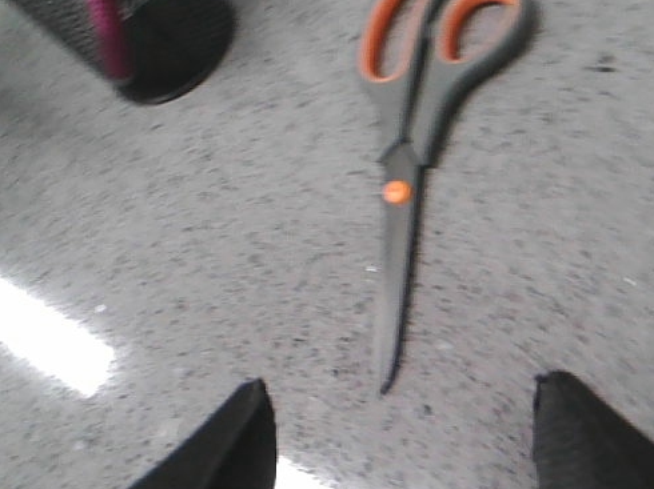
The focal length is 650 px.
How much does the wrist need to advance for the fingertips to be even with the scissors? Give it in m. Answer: 0.193 m
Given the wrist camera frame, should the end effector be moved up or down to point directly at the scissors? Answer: up
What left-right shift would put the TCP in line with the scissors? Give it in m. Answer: right by 0.007 m
